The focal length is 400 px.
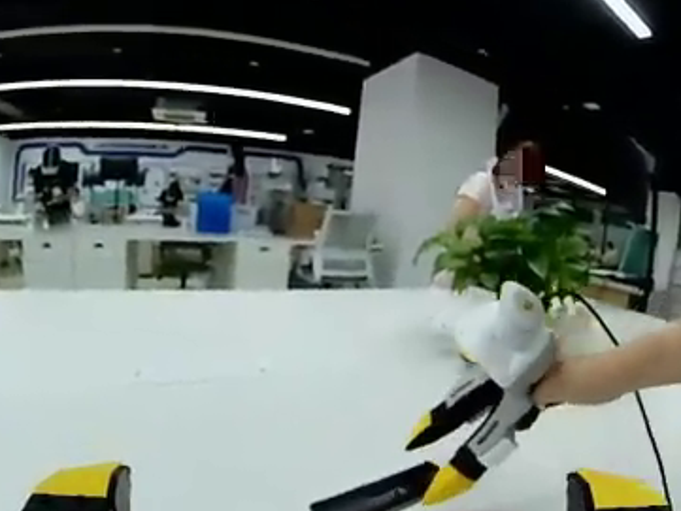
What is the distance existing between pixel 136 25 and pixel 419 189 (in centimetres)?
247.3

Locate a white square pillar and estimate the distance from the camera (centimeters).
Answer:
(419,166), 258.3 centimeters

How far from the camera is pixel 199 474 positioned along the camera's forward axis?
343mm

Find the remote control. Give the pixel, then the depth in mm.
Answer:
[376, 502], 317 mm

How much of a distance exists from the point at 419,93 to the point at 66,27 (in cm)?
276.6

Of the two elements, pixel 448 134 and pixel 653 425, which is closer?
pixel 653 425

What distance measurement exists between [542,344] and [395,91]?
2.837 m

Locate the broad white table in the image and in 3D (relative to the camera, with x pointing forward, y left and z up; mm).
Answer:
(165, 391), at (503, 249, -189)

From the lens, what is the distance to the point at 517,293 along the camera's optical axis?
28.2 centimetres

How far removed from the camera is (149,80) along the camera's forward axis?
11.419 ft

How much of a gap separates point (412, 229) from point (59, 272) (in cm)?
224.6

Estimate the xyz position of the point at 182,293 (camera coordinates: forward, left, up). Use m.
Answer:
(1.051, 0.442, -0.102)

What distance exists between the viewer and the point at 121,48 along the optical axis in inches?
108.66

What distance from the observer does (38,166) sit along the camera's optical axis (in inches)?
89.34

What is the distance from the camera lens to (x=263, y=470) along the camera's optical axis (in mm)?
368

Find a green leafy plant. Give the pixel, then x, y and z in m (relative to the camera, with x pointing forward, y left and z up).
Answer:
(514, 249), at (0.723, -0.335, 0.013)

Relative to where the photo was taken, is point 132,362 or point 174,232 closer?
point 132,362

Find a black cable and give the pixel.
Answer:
[642,408]

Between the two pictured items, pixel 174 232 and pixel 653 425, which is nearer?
pixel 653 425

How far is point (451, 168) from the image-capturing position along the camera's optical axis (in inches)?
104.86

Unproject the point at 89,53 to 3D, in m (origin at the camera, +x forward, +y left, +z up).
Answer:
(2.746, 2.272, 1.839)

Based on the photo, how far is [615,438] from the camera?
0.429m
